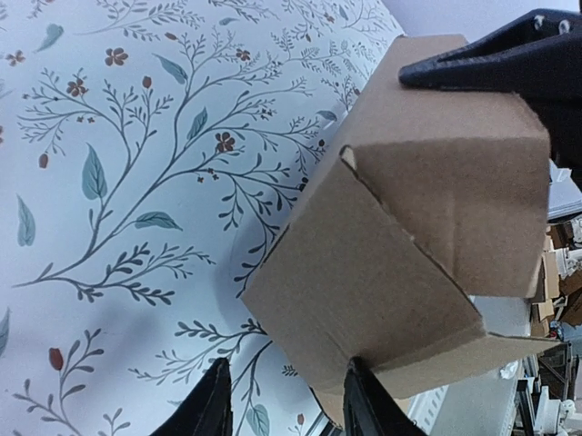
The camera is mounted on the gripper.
Operator: To make the centring error on the floral cloth at [168, 126] worse, should the camera be rotated right or left?
Robot: right
Operator: Which thirds line could the floral cloth at [168, 126] reach without crossing the centre of the frame: left or right?
Robot: left
Operator: When the box at [419, 213] is dragged toward the photo's centre, which side of it trails, right or left?
Robot: right
Operator: Is the box at [419, 213] less or more of a hazard to an arm working on the left side of the view than to one on the right?
Robot: less
